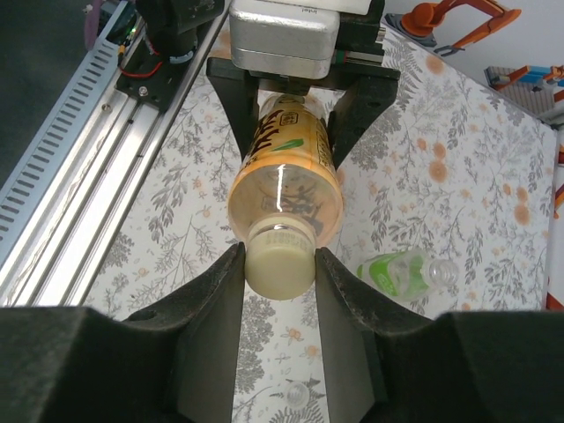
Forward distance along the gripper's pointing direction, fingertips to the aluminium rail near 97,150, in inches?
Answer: Approximately 10.0 inches
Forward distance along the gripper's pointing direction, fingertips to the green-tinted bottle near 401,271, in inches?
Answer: Approximately 5.0 inches
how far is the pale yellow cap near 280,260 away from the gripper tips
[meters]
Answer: Approximately 0.009 meters
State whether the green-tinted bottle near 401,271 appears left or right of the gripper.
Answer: Right
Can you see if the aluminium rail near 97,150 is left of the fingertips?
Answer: Yes
